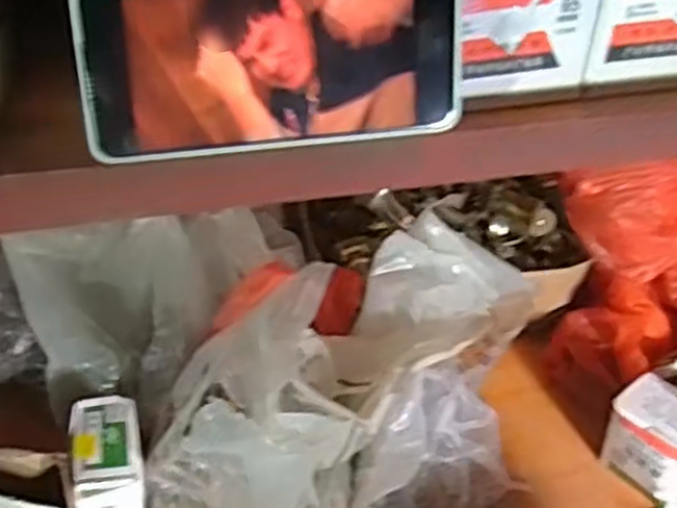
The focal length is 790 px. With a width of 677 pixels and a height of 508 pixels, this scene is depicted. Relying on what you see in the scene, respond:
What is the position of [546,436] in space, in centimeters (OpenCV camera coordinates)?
(19.2, 16.8, 75.9)

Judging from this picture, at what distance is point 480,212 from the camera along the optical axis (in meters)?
0.84

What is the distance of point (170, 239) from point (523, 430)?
37.3 cm

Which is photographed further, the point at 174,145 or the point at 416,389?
the point at 416,389

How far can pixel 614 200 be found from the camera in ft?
2.53

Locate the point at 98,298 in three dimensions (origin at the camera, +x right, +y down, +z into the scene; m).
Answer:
(-0.222, 0.041, 0.728)

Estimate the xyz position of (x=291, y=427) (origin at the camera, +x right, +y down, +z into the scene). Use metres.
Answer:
(-0.029, 0.104, 0.487)

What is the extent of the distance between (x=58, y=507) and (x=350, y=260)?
0.35 meters

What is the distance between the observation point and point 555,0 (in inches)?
14.93

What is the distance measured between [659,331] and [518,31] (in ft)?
1.42

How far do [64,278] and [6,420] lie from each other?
0.486 feet

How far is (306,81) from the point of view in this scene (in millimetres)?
345

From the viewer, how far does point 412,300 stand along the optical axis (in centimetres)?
64.0

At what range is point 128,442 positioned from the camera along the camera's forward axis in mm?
621

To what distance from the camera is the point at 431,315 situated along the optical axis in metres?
0.64

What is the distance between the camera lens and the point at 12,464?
0.60m

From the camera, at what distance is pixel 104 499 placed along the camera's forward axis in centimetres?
61.4

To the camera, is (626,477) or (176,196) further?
(626,477)

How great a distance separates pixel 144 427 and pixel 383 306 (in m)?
0.22

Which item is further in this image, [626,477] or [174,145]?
[626,477]

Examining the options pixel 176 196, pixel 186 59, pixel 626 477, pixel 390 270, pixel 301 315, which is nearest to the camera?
pixel 186 59

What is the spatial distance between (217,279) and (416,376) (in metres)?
0.22

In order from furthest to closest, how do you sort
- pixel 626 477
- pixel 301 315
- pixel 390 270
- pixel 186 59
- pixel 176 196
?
pixel 626 477
pixel 390 270
pixel 301 315
pixel 176 196
pixel 186 59
